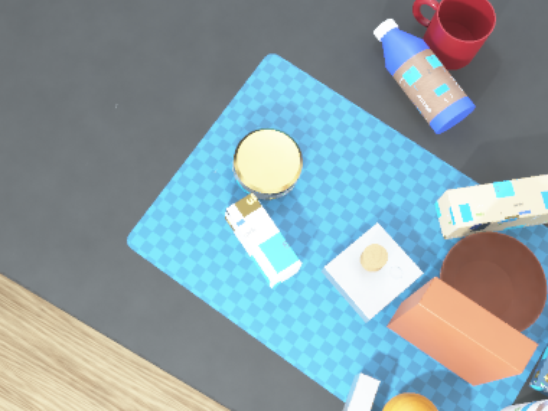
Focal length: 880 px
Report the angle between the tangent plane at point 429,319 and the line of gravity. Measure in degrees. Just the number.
1
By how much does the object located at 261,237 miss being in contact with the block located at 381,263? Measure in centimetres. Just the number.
2.9
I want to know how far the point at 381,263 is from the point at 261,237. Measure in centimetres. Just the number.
14.1
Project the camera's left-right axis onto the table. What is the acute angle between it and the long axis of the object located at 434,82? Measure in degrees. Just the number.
56
